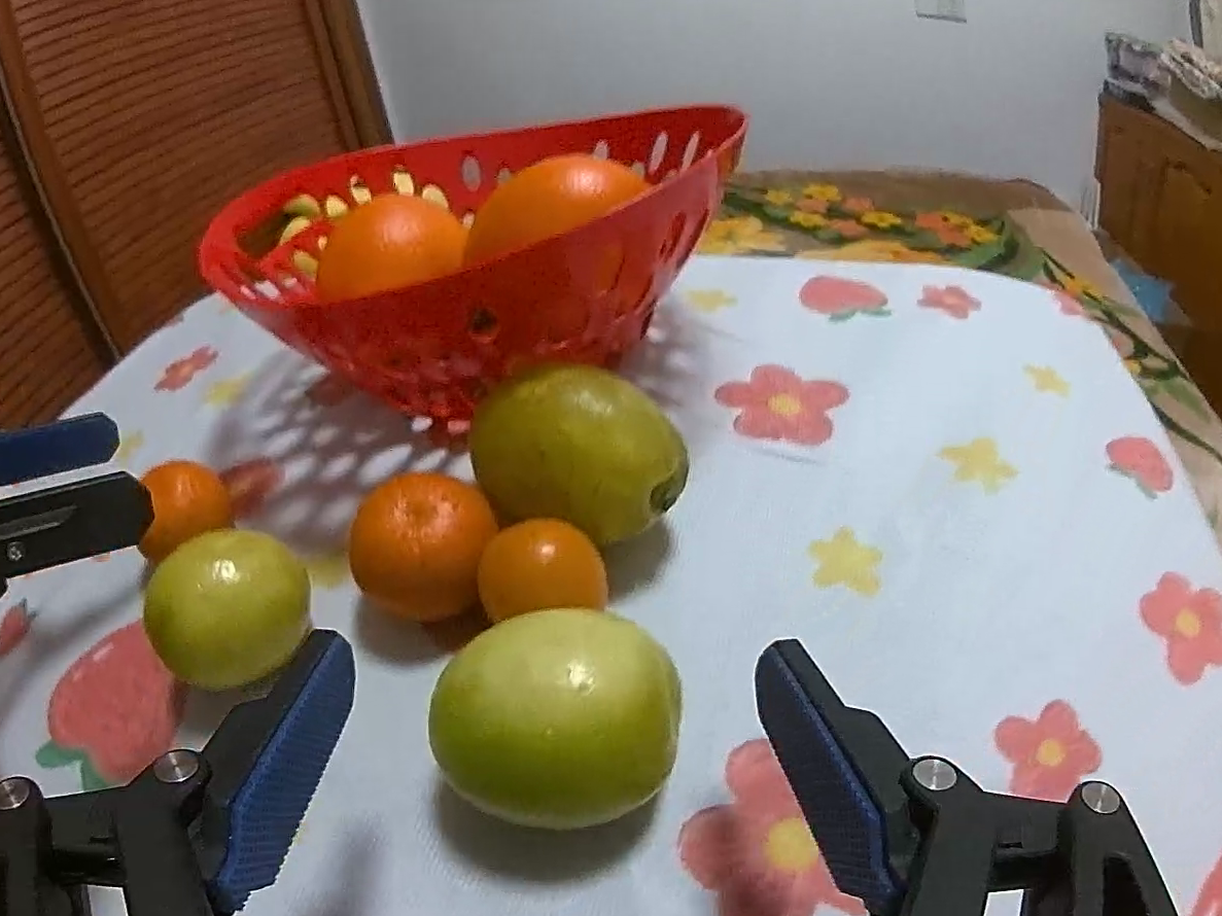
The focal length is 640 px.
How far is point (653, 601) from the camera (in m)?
0.184
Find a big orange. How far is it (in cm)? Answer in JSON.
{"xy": [557, 194], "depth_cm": 22.4}
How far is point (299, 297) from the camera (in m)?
0.283
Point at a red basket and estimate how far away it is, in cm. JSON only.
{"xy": [425, 347], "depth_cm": 19.5}
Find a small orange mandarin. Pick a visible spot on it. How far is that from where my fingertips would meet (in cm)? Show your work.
Where the fingertips would meet: pixel (559, 644), depth ≈ 12.9 cm
Small orange mandarin: pixel (539, 561), depth ≈ 15.9 cm
Ahead = object depth - fingertip depth = 15.9 - 12.9 = 3.0 cm
Right of the fingertips ≈ -0.5 cm
Down from the fingertips ≈ -1.3 cm
Straight-line distance = √(ahead² + right² + down²) = √(3.0² + (-0.5)² + (-1.3)²) = 3.3 cm
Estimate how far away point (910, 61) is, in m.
1.410
